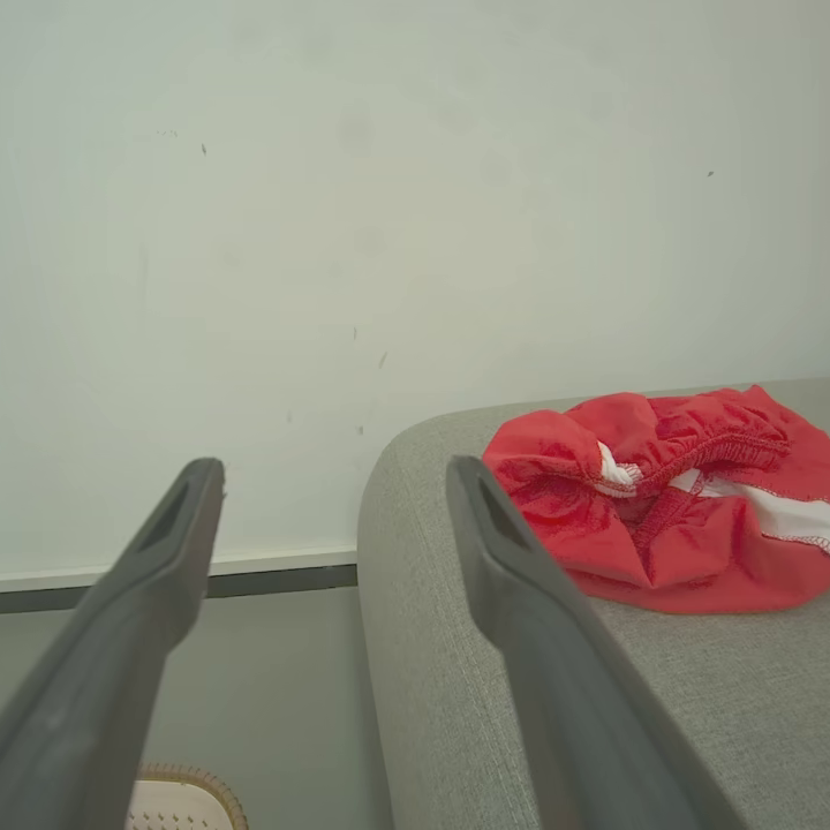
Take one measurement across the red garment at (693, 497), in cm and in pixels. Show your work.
Physical span ≈ 12.3 cm
Edge pixels: (688, 397), (700, 612)
Span in the image = √((700 - 688)² + (612 - 397)²) = 215 px
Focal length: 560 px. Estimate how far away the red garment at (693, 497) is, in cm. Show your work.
Depth = focal length × physical span / span in the image = 560 × 12.3 / 215 = 32.0 cm
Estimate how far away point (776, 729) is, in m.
0.235
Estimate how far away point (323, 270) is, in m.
0.636
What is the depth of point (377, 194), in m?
0.606
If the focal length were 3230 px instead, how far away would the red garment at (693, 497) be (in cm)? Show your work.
Depth = focal length × physical span / span in the image = 3230 × 12.3 / 215 = 184.8 cm
